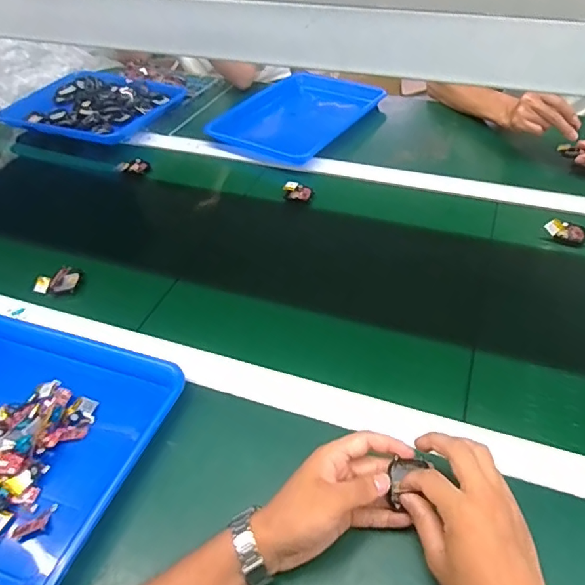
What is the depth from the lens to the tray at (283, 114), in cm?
102.5
